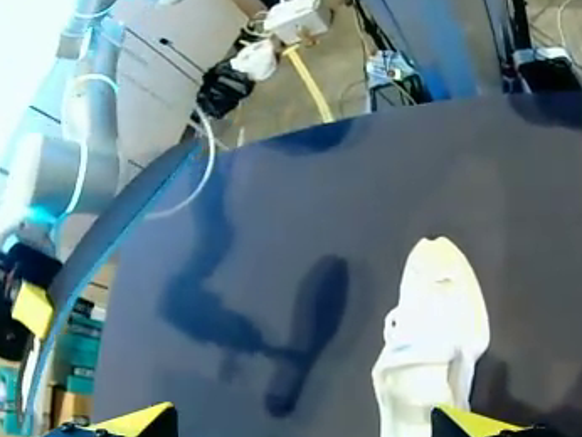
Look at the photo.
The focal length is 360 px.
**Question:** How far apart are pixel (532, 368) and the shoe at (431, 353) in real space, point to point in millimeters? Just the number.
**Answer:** 183

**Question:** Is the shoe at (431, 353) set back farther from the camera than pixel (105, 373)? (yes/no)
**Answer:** no

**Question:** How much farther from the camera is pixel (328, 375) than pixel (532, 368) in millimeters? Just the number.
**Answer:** 146

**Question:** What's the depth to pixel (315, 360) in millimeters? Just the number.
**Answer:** 484

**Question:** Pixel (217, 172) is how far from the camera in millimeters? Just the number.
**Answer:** 811

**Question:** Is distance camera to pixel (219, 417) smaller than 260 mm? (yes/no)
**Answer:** no

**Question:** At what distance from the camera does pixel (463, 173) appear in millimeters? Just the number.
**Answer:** 472

